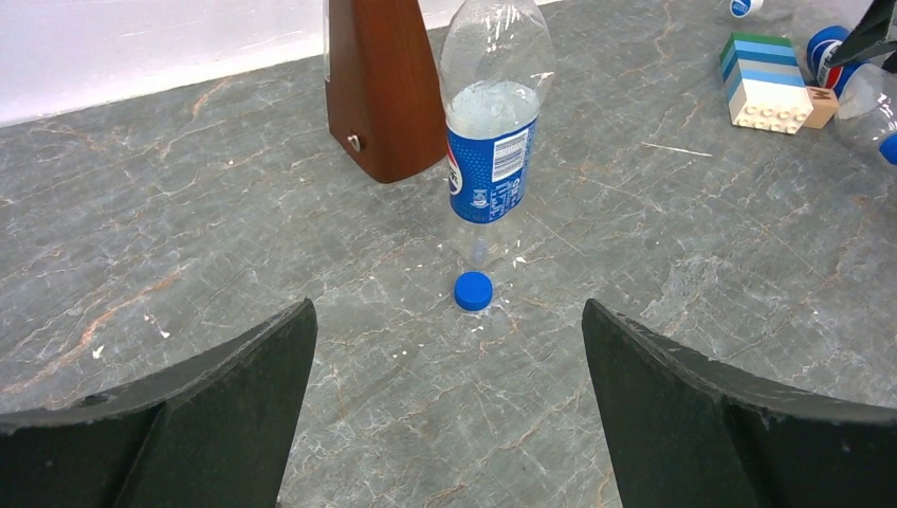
Prompt: With y pointing up, when moving the mouse from the blue cap @ x=472, y=285 to the bottle @ x=496, y=60, is the vertical offset negative or positive?
[A] positive
[B] negative
Response: A

Prompt: If you moved straight from the lens to each object at the same pace, which trip, to the blue cap @ x=472, y=285 or the bottle @ x=496, y=60, would be slower?
[A] the bottle
[B] the blue cap
Response: B

Prompt: If you read the image row by row starting at the bottom edge, which of the bottle @ x=496, y=60 or the blue cap @ x=472, y=285 comes up first?
[A] the blue cap
[B] the bottle
Response: A

